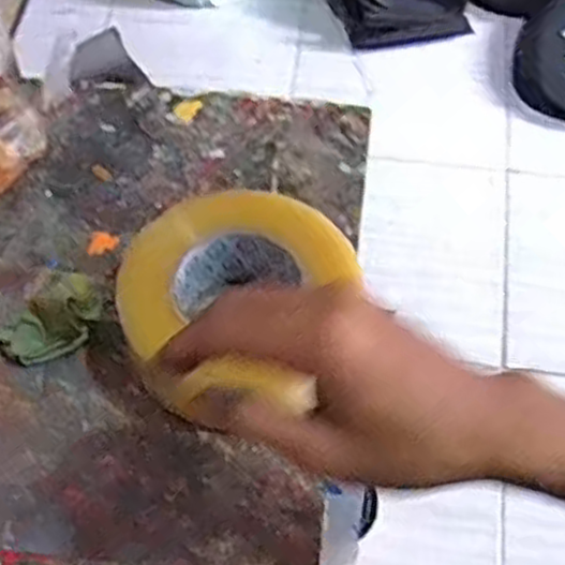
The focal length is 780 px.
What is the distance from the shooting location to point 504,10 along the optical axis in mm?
1627

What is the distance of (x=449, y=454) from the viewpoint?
12.09 inches

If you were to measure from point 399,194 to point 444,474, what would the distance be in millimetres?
1130

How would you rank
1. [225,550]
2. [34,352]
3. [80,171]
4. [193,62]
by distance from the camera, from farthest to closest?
[193,62], [80,171], [34,352], [225,550]

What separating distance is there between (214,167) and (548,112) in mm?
1072

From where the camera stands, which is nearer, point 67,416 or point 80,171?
point 67,416

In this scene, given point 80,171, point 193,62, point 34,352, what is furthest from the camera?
point 193,62

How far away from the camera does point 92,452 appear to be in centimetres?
46.4

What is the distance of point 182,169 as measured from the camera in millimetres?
586

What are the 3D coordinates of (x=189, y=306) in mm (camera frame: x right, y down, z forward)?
(-62, 16, 515)

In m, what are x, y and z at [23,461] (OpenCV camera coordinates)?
(-0.161, 0.110, 0.460)

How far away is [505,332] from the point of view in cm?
128.2

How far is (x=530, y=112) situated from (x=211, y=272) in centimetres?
113.4

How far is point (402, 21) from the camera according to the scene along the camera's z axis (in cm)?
159.0

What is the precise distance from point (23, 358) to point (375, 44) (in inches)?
48.82

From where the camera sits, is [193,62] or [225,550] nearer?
[225,550]

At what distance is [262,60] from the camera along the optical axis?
153.1cm

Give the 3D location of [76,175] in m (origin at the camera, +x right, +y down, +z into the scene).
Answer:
(-0.154, -0.079, 0.580)

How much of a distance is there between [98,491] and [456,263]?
3.200 ft

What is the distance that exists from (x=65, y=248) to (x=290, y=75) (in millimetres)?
1070

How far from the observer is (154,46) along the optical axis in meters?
1.52

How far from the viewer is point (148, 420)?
475 millimetres

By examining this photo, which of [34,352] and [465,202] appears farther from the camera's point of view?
[465,202]
